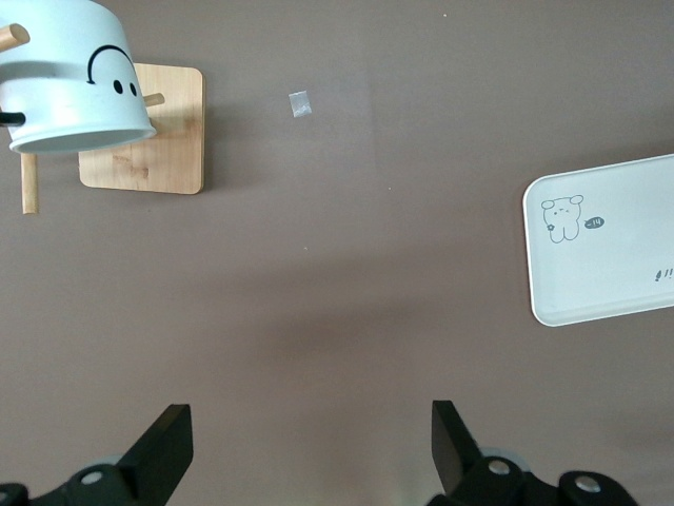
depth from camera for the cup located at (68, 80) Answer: 26.0 cm
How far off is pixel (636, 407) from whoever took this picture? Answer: 62.6 cm
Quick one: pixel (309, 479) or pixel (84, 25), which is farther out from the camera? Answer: Pixel (309, 479)
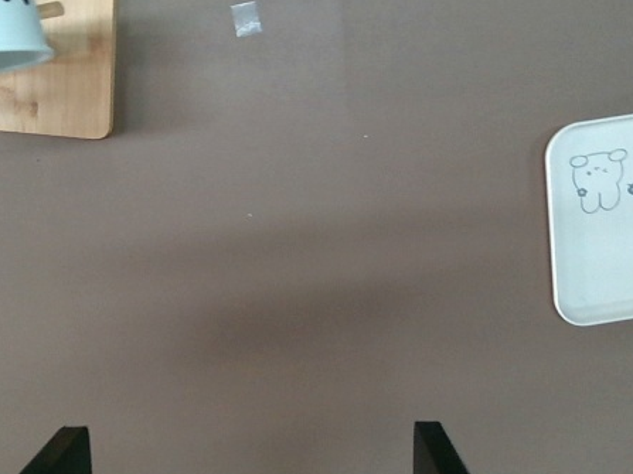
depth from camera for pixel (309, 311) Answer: 58.8 cm
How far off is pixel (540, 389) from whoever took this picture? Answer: 62.5 cm
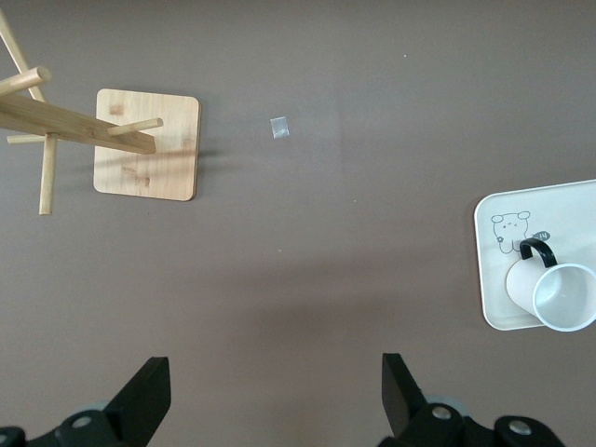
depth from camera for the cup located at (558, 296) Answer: 56.1 cm
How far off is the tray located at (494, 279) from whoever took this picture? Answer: 56.5 cm
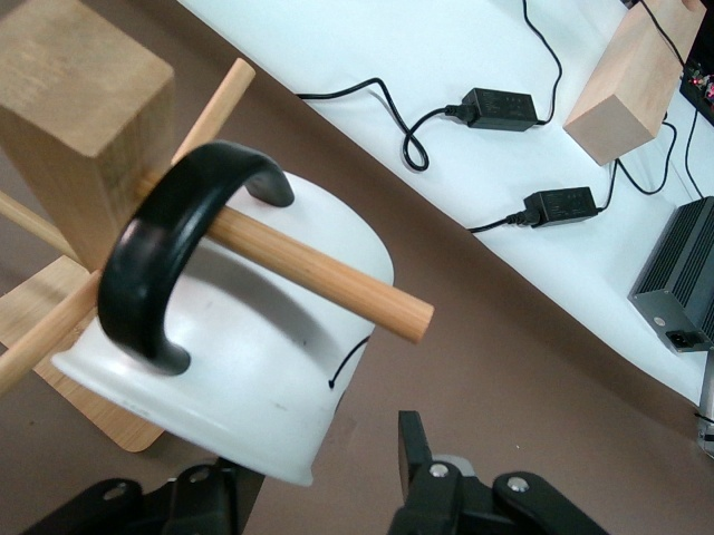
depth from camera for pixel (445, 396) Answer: 47.3 cm
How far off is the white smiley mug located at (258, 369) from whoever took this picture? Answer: 12.1 cm
